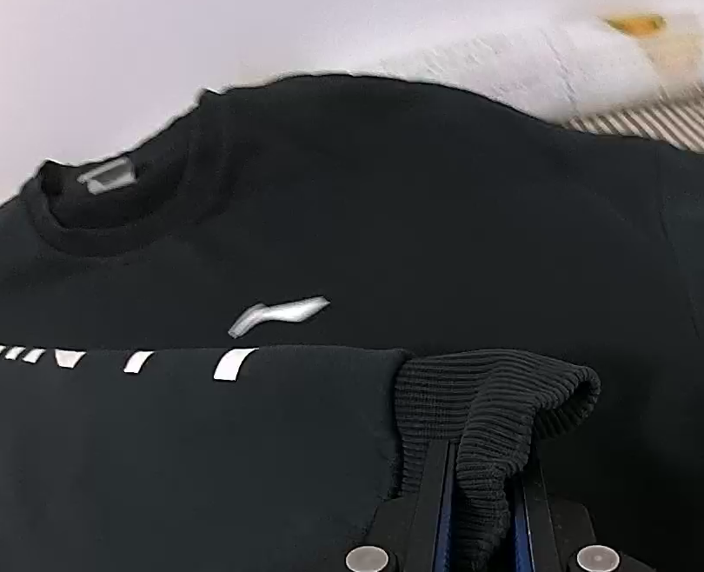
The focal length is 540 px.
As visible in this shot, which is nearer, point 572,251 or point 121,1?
point 572,251

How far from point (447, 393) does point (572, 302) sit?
8.5 centimetres

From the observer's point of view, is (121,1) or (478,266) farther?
(121,1)

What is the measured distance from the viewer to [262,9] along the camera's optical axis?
13.22 inches

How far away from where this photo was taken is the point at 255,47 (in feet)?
1.16

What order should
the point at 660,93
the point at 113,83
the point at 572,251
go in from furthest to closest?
the point at 113,83 > the point at 660,93 > the point at 572,251

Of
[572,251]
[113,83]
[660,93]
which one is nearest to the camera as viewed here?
[572,251]

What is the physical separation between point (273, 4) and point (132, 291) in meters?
0.21

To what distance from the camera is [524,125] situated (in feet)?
0.91

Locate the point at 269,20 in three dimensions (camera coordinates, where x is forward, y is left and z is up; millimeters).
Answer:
(342, 66, 183)

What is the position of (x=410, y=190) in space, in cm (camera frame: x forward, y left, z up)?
(26.4, -2.8, 4.7)

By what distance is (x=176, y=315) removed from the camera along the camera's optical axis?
0.843 ft

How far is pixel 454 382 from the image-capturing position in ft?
0.43

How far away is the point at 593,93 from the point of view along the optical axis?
30.8 cm

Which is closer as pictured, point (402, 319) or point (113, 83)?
point (402, 319)

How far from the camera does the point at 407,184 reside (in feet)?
0.88

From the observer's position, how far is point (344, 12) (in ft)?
1.11

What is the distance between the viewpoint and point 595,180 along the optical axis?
240mm

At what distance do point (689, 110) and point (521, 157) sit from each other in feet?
0.52

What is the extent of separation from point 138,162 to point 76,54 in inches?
4.61

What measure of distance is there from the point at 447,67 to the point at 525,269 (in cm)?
19.1

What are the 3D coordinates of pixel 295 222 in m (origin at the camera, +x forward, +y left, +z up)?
(0.273, 0.030, 0.032)

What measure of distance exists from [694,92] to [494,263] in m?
0.23
